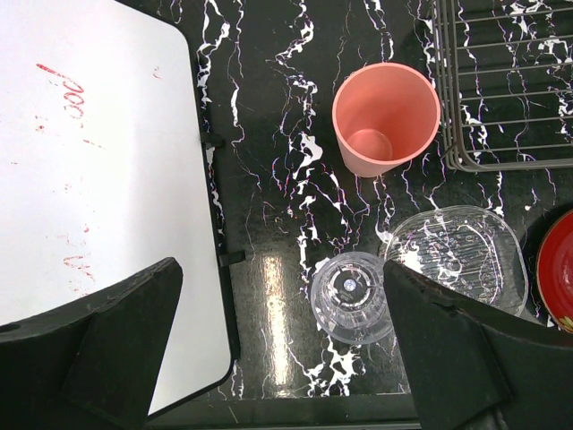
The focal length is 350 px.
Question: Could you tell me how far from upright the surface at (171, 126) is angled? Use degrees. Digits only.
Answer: 32

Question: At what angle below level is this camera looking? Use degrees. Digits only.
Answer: 82

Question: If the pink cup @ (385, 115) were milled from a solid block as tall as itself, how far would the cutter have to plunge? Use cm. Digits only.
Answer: 12.6

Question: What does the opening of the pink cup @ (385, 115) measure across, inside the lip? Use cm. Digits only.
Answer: 8.1

